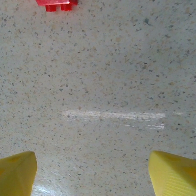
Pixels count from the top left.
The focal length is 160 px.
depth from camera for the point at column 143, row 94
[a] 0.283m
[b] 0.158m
[b]
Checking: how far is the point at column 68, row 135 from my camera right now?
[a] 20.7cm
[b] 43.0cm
[a]
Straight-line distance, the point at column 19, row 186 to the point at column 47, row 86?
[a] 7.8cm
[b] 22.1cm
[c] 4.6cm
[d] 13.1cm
[d]
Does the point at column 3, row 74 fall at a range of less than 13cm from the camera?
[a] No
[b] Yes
[a]
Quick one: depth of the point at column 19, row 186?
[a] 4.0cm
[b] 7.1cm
[b]
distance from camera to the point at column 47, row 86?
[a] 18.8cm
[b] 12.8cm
[a]
